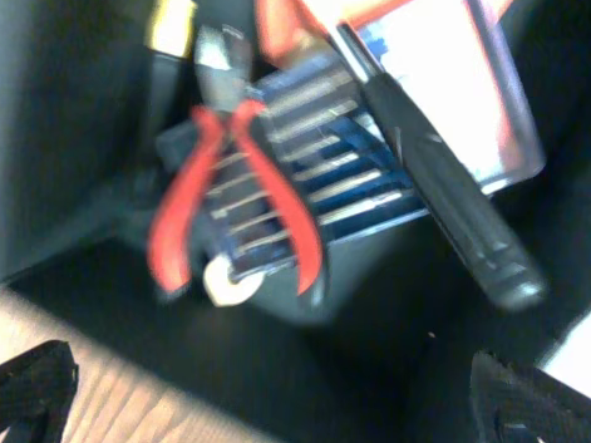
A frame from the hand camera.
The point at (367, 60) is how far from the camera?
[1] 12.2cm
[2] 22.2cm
[1]
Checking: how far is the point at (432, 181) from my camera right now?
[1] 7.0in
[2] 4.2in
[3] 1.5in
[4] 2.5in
[2]
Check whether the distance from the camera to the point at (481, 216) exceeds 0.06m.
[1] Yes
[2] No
[1]
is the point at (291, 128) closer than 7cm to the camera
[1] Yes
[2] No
[2]
